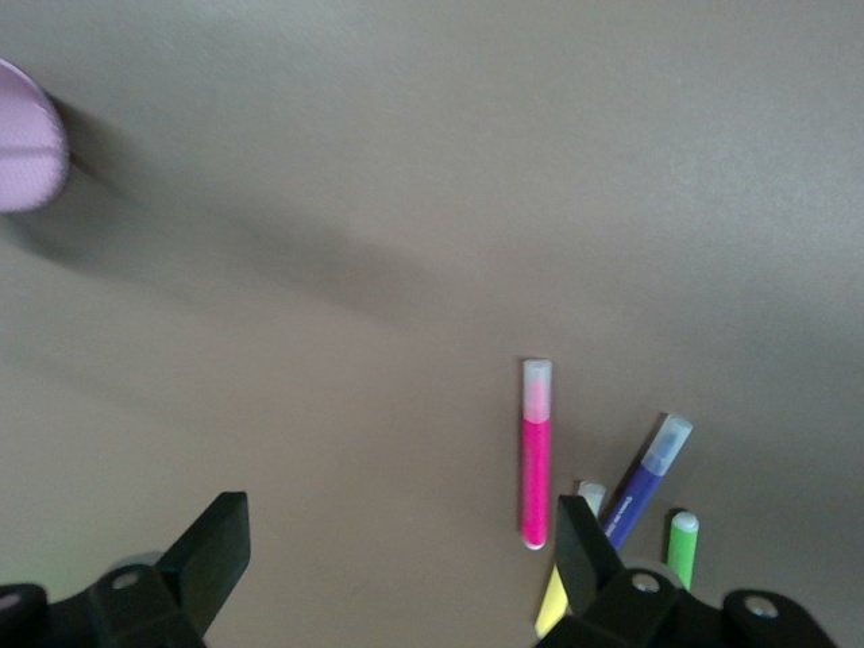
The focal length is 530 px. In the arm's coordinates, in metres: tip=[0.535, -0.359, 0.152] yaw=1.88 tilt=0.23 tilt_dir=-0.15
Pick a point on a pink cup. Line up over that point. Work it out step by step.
Pink cup: at (34, 149)
Where the gripper would land: (444, 359)
Error right in the picture ≈ -0.212 m
Error up in the picture ≈ 0.123 m
Picture right, in the arm's axes = (cos(yaw), sin(yaw)) = (cos(1.88), sin(1.88)) = (-0.304, 0.953)
Picture up, in the arm's axes = (-sin(yaw), cos(yaw)) = (-0.953, -0.304)
Move = error right * picture right + error up * picture up = -0.212 * (-0.304, 0.953) + 0.123 * (-0.953, -0.304) = (-0.053, -0.239) m
Target = tip + move = (0.535, -0.359) + (-0.053, -0.239) = (0.482, -0.598) m
Length of the move = sqrt((-0.053)^2 + (-0.239)^2) = 0.245 m
Lined up before moving (within 0.02 m)? 0.245 >= 0.02, so no
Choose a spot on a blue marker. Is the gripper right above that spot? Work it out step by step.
Blue marker: at (672, 432)
Where the gripper would land: (444, 359)
Error right in the picture ≈ 0.136 m
Error up in the picture ≈ -0.042 m
Picture right, in the arm's axes = (cos(yaw), sin(yaw)) = (cos(1.88), sin(1.88)) = (-0.304, 0.953)
Picture up, in the arm's axes = (-sin(yaw), cos(yaw)) = (-0.953, -0.304)
Move = error right * picture right + error up * picture up = 0.136 * (-0.304, 0.953) + (-0.042) * (-0.953, -0.304) = (-0.001, 0.142) m
Target = tip + move = (0.535, -0.359) + (-0.001, 0.142) = (0.534, -0.217) m
Length of the move = sqrt((-0.001)^2 + 0.142^2) = 0.142 m
Lined up (within 0.02 m)? 0.142 >= 0.02, so no
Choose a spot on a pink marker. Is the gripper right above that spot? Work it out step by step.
Pink marker: at (535, 370)
Where the gripper would land: (444, 359)
Error right in the picture ≈ 0.053 m
Error up in the picture ≈ -0.003 m
Picture right, in the arm's axes = (cos(yaw), sin(yaw)) = (cos(1.88), sin(1.88)) = (-0.304, 0.953)
Picture up, in the arm's axes = (-sin(yaw), cos(yaw)) = (-0.953, -0.304)
Move = error right * picture right + error up * picture up = 0.053 * (-0.304, 0.953) + (-0.003) * (-0.953, -0.304) = (-0.013, 0.051) m
Target = tip + move = (0.535, -0.359) + (-0.013, 0.051) = (0.522, -0.308) m
Length of the move = sqrt((-0.013)^2 + 0.051^2) = 0.053 m
Lined up (within 0.02 m)? 0.053 >= 0.02, so no
